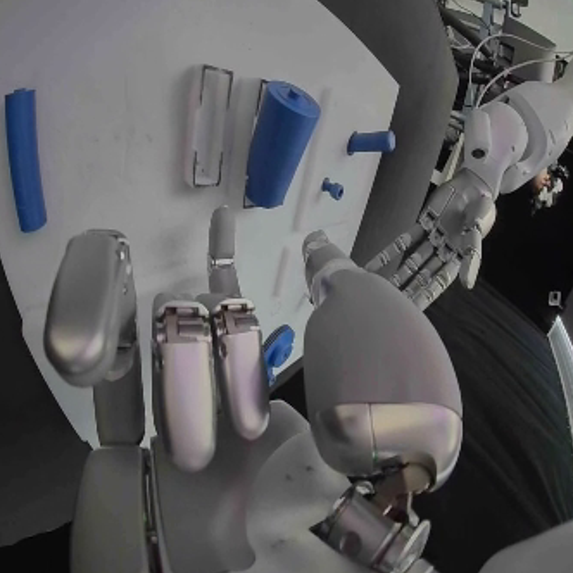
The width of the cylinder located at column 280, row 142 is 3.3 centimeters.
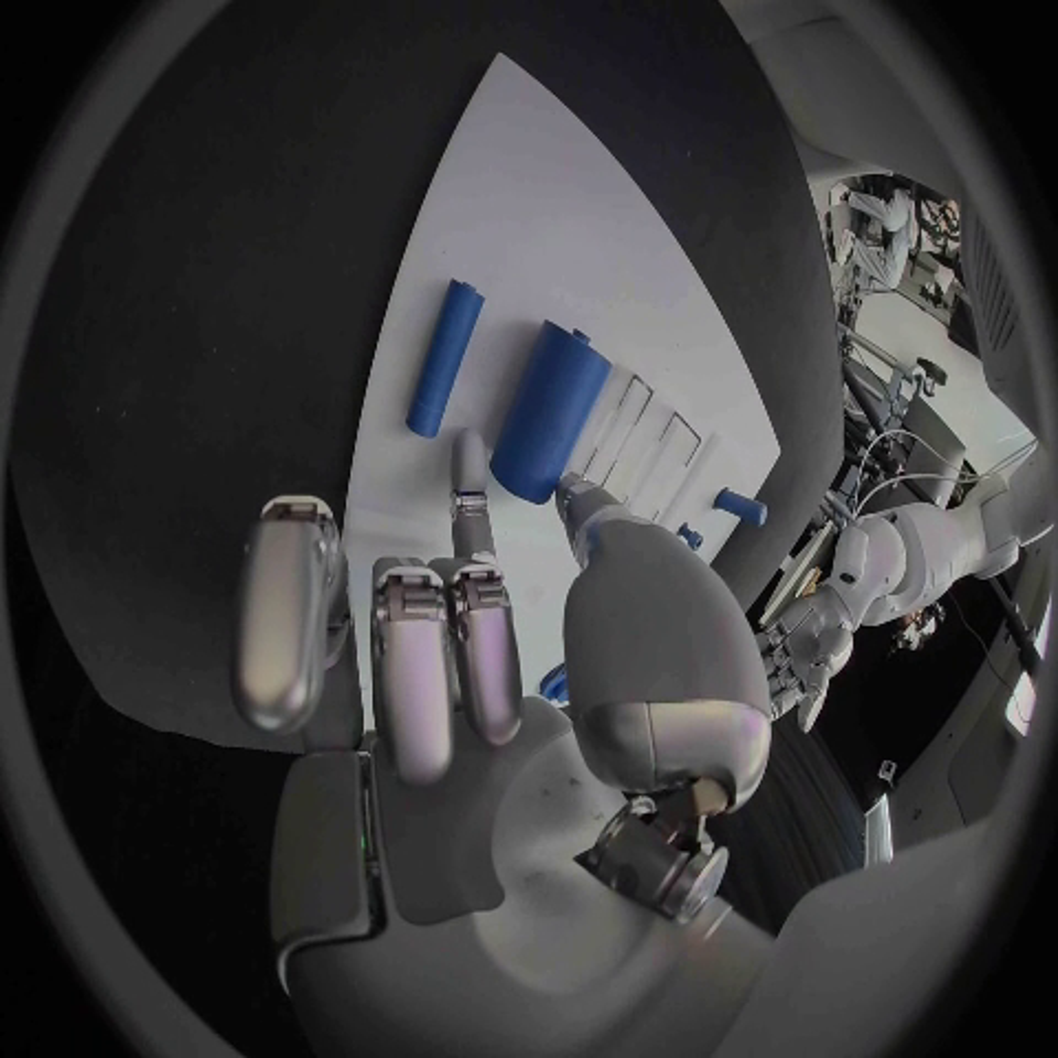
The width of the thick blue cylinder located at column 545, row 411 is 2.9 centimeters.
